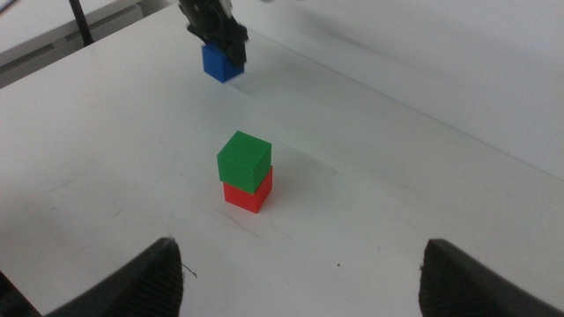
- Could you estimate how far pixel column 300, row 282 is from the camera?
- ~50 centimetres
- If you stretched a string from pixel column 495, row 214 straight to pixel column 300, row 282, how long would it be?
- ~31 centimetres
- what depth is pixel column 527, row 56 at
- ~55 centimetres
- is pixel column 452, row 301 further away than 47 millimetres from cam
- Yep
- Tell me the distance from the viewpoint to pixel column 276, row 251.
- ~52 centimetres
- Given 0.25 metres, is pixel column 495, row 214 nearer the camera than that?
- Nope
